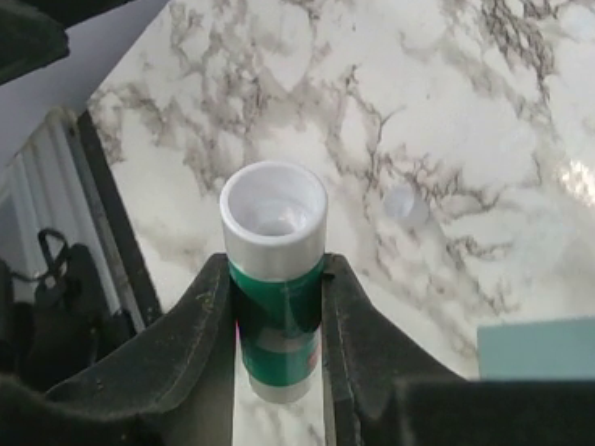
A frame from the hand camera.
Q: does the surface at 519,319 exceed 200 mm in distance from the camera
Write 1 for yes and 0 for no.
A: 1
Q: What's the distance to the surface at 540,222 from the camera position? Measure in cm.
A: That's 31.5 cm.
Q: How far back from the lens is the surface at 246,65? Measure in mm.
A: 496 mm or so.
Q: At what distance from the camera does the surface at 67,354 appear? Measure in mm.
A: Roughly 465 mm from the viewpoint.
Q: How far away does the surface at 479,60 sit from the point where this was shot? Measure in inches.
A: The depth is 14.4 in.
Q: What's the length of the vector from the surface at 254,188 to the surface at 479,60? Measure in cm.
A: Looks like 28.6 cm.
